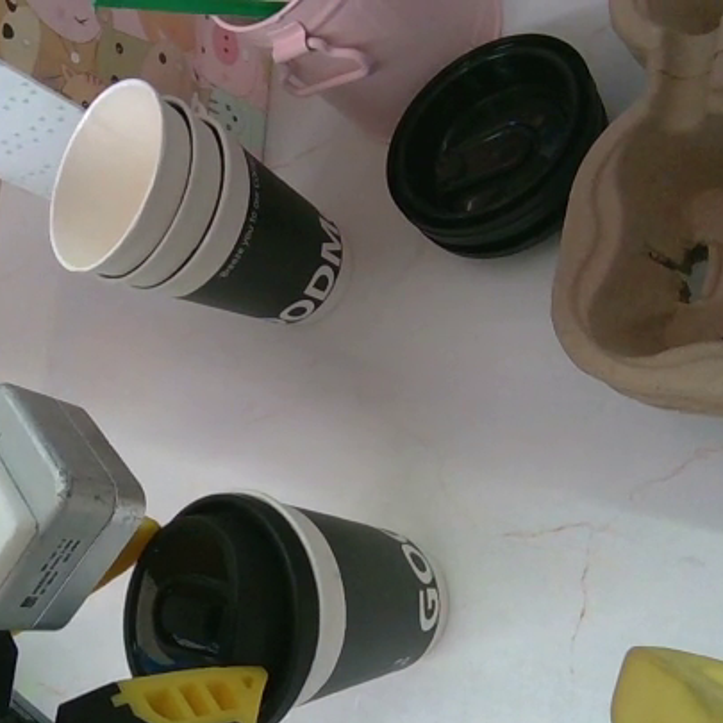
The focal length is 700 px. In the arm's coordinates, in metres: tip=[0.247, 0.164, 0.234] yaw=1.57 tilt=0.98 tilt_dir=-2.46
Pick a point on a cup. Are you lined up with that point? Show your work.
Cup: at (320, 598)
Spot straight below the gripper: (687, 629)
Error right in the picture: about -0.083 m
Error up in the picture: about 0.011 m
Picture right, in the arm's axes = (cos(yaw), sin(yaw)) = (cos(1.57), sin(1.57)) = (0.001, 1.000)
Picture up, in the arm's axes = (-sin(yaw), cos(yaw)) = (-1.000, 0.001)
Move = error right * picture right + error up * picture up = -0.083 * (0.001, 1.000) + 0.011 * (-1.000, 0.001) = (-0.011, -0.083) m
New position = tip + move = (0.247, 0.164) + (-0.011, -0.083) = (0.236, 0.081) m
Length of the move = sqrt((-0.011)^2 + (-0.083)^2) = 0.084 m
Lined up (within 0.02 m)? 0.084 >= 0.02, so no
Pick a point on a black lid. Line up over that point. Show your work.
Black lid: at (498, 132)
Spot straight below the gripper: (687, 629)
Error right in the picture: about -0.042 m
Error up in the picture: about 0.212 m
Picture right, in the arm's axes = (cos(yaw), sin(yaw)) = (cos(1.57), sin(1.57)) = (0.001, 1.000)
Picture up, in the arm's axes = (-sin(yaw), cos(yaw)) = (-1.000, 0.001)
Move = error right * picture right + error up * picture up = -0.042 * (0.001, 1.000) + 0.212 * (-1.000, 0.001) = (-0.212, -0.042) m
New position = tip + move = (0.247, 0.164) + (-0.212, -0.042) = (0.035, 0.122) m
Length of the move = sqrt((-0.212)^2 + (-0.042)^2) = 0.216 m
Already lined up (within 0.02 m)? 0.216 >= 0.02, so no
